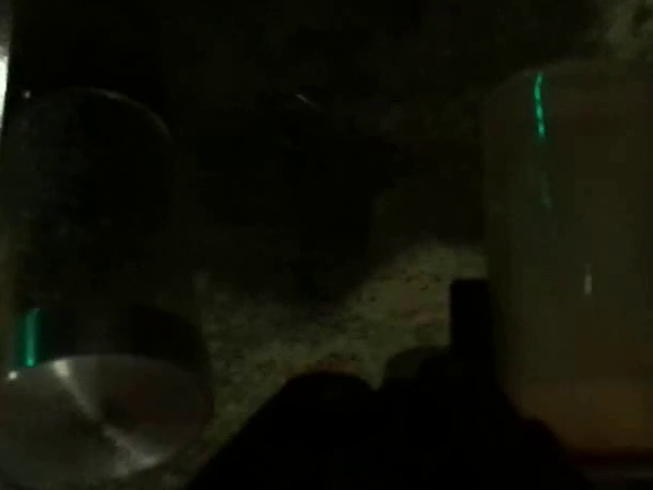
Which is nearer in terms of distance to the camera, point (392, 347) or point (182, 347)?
point (182, 347)

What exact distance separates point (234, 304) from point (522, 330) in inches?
5.87

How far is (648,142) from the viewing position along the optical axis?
0.137 metres

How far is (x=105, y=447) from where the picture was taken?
163mm

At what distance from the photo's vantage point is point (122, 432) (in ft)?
0.529

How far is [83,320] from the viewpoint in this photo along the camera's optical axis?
0.152 metres

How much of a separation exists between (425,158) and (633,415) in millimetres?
132

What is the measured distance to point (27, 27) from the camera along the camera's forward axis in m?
0.196

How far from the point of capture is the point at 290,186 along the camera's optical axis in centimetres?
24.4

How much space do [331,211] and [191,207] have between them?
0.043m

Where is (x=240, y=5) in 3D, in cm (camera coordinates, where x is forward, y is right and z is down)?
(20.3, -2.1, -6.0)

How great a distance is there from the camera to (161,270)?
17.0 cm

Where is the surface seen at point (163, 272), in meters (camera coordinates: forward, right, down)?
(0.170, -0.033, 0.006)

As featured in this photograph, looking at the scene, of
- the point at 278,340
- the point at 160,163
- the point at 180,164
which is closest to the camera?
the point at 160,163

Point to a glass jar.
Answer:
[593,228]

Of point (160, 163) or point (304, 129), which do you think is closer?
point (160, 163)

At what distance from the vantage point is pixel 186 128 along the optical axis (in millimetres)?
223
